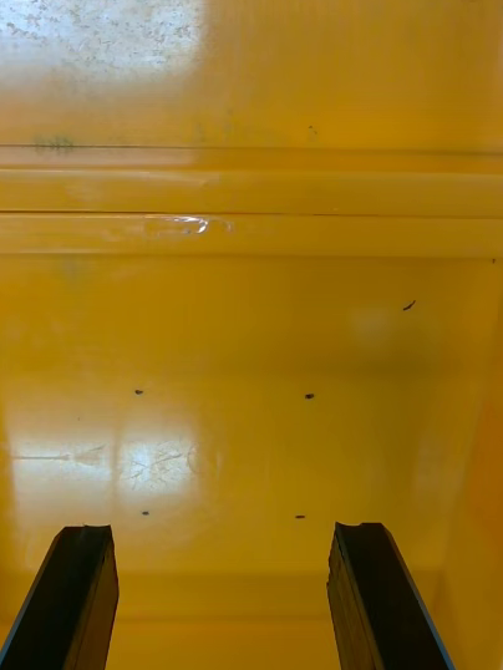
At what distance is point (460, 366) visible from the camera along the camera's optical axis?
0.276m

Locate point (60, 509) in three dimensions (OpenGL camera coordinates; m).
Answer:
(-0.117, -0.107, -0.299)

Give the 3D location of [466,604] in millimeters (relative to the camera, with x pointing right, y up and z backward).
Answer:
(131, -164, -312)

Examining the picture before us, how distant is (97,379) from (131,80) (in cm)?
15.1

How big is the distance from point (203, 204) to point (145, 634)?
303 millimetres

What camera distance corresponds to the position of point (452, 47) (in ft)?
0.695

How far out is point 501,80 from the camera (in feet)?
0.717

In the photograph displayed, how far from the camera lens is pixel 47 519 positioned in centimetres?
30.2

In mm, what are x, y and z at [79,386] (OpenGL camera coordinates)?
(-95, -28, -265)

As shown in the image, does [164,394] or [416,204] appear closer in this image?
[416,204]

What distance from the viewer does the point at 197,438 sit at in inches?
11.15

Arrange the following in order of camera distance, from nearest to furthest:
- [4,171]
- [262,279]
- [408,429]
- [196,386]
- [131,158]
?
1. [4,171]
2. [131,158]
3. [262,279]
4. [196,386]
5. [408,429]

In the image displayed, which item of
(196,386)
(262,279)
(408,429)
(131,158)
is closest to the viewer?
(131,158)

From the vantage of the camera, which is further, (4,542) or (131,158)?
(4,542)

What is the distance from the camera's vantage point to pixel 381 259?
248 mm

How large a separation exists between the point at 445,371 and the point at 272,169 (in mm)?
166

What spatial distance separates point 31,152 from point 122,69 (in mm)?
56

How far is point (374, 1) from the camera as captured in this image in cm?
20.3

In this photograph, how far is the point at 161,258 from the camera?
0.786 ft

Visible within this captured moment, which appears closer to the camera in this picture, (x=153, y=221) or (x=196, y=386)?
(x=153, y=221)

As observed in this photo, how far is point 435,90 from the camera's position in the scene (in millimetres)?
218

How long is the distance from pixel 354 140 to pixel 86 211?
12.9 centimetres

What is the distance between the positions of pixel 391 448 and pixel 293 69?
0.696ft
